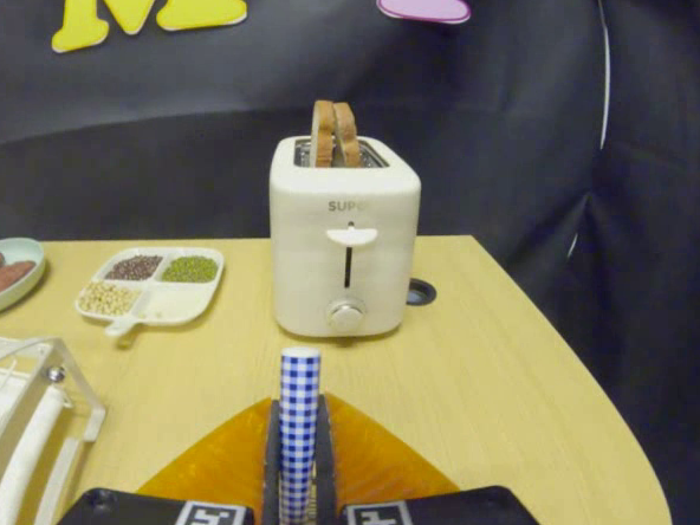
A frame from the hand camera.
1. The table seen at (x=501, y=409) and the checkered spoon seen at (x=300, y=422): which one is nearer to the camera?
checkered spoon
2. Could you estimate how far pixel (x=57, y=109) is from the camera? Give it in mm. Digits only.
447
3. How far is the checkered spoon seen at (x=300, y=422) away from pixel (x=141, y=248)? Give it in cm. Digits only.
46.0
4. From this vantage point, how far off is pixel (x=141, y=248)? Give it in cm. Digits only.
47.6
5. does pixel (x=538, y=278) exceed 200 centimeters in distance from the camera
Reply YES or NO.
NO
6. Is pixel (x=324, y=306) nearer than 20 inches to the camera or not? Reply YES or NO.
YES
